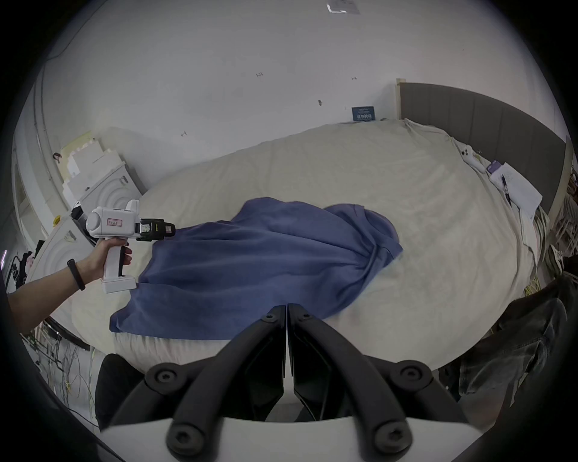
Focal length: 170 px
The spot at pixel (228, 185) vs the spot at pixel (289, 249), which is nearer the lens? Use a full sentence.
Of the spot at pixel (228, 185) and the spot at pixel (289, 249), the shallower in depth is the spot at pixel (289, 249).
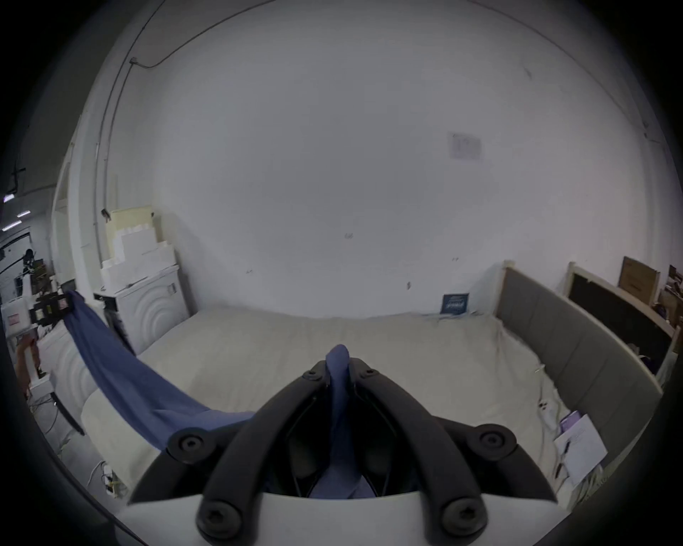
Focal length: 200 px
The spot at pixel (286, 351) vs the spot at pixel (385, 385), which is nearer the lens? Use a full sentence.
Of the spot at pixel (286, 351) and the spot at pixel (385, 385), the shallower in depth is the spot at pixel (385, 385).
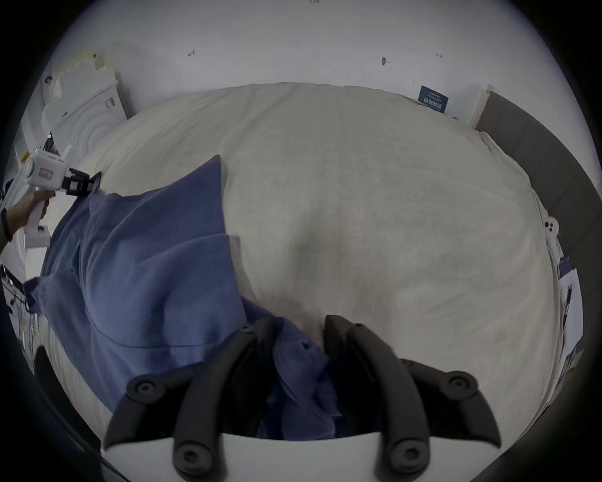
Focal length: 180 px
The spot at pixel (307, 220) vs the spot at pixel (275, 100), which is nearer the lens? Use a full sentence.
Of the spot at pixel (307, 220) and the spot at pixel (275, 100), the shallower in depth is the spot at pixel (307, 220).
